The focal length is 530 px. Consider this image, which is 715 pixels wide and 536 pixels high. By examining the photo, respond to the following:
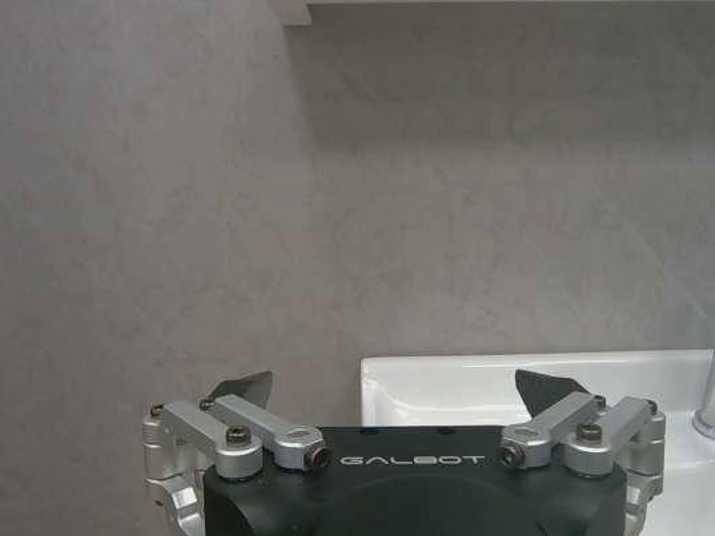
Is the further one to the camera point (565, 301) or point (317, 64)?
point (565, 301)

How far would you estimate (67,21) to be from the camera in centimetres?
53.6

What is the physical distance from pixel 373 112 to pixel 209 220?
215 millimetres

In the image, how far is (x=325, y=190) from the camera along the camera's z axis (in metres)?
0.574

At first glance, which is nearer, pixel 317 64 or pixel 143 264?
pixel 317 64

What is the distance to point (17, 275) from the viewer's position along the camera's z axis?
60.3cm

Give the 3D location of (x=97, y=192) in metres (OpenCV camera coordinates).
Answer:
(-0.286, -0.084, 0.579)

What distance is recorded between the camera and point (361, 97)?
21.61 inches

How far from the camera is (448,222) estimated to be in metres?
0.581

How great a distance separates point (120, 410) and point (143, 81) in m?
0.388

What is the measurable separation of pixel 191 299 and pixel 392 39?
363 millimetres

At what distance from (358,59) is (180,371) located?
413 mm

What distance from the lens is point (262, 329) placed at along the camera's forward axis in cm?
61.6

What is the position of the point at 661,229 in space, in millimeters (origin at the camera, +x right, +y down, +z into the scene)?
(344, -44, 581)

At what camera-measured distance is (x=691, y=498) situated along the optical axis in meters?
0.518

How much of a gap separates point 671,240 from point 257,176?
0.472 m

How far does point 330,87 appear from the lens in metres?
0.547

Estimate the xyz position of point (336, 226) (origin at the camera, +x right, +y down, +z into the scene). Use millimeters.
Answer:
(-23, -46, 584)

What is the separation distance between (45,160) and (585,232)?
60.1 cm

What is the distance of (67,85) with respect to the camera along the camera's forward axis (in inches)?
21.70
